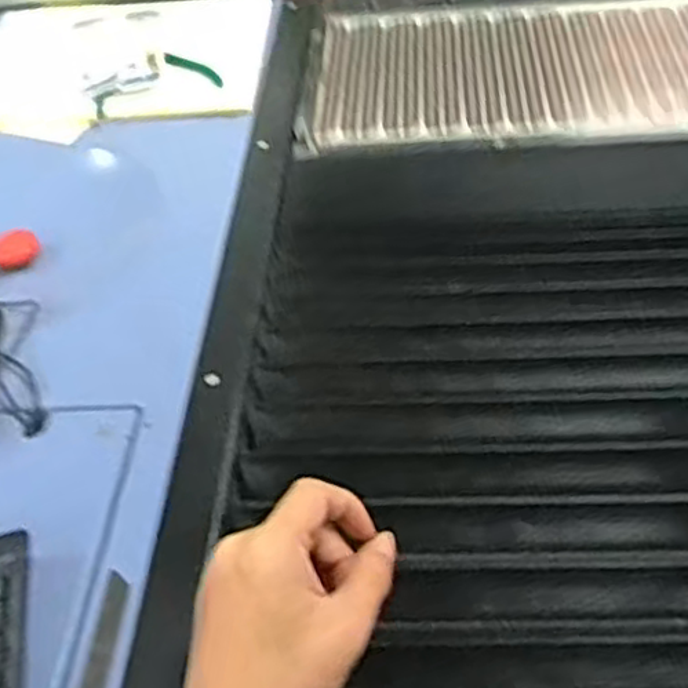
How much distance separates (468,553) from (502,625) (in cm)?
4.7

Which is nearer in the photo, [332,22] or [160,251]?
[160,251]

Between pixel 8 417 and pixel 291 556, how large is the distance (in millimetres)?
285

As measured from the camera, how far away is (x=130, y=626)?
0.483 meters

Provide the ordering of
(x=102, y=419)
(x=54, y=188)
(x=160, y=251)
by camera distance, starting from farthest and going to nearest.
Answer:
(x=54, y=188) > (x=160, y=251) > (x=102, y=419)

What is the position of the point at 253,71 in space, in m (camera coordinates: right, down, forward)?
(-0.094, -0.282, 0.853)

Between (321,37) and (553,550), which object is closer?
(553,550)

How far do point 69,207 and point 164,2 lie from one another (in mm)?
358

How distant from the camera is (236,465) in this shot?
555mm

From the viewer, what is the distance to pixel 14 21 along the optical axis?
0.971 m

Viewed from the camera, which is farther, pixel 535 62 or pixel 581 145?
pixel 535 62

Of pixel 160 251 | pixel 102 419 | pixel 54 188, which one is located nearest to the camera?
pixel 102 419

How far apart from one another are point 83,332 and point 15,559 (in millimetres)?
195

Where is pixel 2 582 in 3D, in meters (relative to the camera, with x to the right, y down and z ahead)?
(-0.184, 0.127, 0.481)

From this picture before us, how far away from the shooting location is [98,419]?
0.583 meters

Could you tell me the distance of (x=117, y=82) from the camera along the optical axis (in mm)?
842

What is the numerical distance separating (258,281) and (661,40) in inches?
20.10

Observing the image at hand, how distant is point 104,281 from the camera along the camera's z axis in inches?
27.29

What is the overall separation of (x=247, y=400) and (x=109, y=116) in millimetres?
392

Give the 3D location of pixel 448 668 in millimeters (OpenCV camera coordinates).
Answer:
(57, 171, 464)

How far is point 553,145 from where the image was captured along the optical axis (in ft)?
2.401

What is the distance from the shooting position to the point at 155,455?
55.8cm

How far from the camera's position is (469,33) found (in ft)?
2.865
